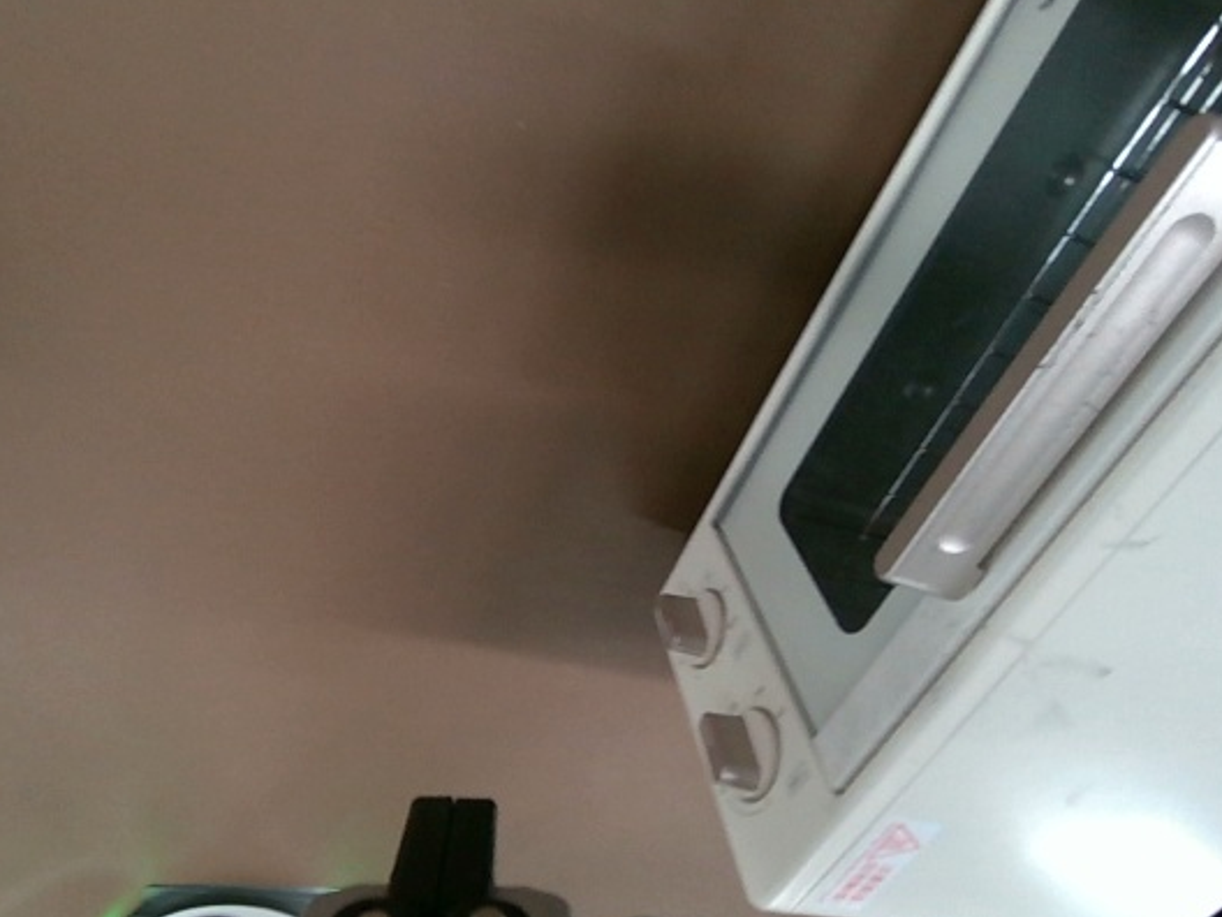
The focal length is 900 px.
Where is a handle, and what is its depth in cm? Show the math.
Location: (1065, 399)
Endpoints: (1036, 334), (1113, 393)
Apparent span = sqrt((1113 - 1036)^2 + (393 - 334)^2) = 97 px
Actual span ≈ 2.5 cm
Depth = focal length * actual span / apparent span = 900 * 2.5 / 97 = 23.2 cm
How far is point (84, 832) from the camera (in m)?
0.57
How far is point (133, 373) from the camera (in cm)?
39.2
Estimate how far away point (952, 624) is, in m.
0.27
